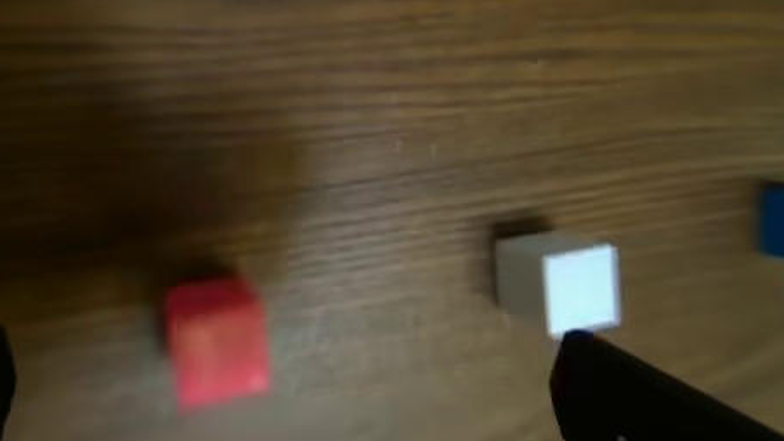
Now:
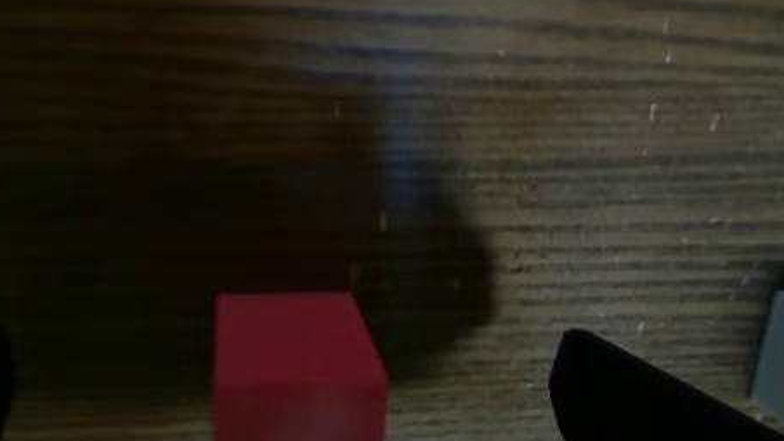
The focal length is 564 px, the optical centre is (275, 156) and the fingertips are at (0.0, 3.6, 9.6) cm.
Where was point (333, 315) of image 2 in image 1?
[230, 287]
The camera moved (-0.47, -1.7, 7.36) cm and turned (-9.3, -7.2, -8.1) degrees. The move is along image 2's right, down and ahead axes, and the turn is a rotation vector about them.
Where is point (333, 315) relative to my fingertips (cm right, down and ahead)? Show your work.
Same point in image 1: (230, 287)
Lens distortion: small
Without the rotation = (230, 287) rotated by (9.3, 7.2, 8.1) degrees = (290, 191)
Shift in y = 191 − 315 = -124 px
Pixels from centre = 191 − 156 = 35 px
Depth = (focal length × move down − pixels from centre × move ahead) ÷ shift = (564 × (-1.7) − 35 × 7.36) ÷ (-124) = (-958.8 − 257.6) ÷ (-124) = -1216.4 ÷ (-124) = 9.8 cm
Right of the camera = (x − centre x) × depth ÷ focal length = (333 − 275) × 9.8 ÷ 564 = 1.0 cm
Down from the camera = (y − centre y) × depth ÷ focal length = (315 − 156) × 9.8 ÷ 564 = 2.8 cm
From the fingertips = (right, down, depth) − fingertips = (1.0, 2.8, 9.8) − (0.0, 3.6, 9.6) = (1.0, -0.8, 0.2) cm
Would closing now pinch that exact spot? maybe
